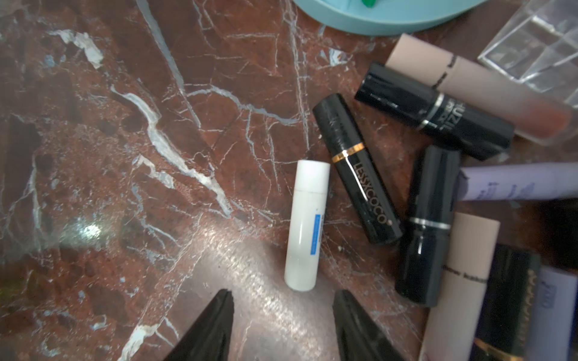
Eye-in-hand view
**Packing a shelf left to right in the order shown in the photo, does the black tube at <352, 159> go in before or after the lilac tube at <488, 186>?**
before

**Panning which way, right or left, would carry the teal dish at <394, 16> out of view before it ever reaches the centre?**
left

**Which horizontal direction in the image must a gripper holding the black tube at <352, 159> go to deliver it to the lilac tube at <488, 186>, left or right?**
right

